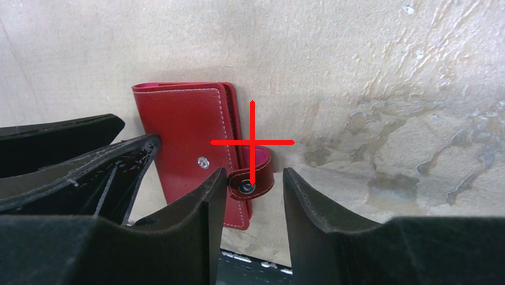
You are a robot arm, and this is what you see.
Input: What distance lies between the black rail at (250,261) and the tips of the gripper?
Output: 110 millimetres
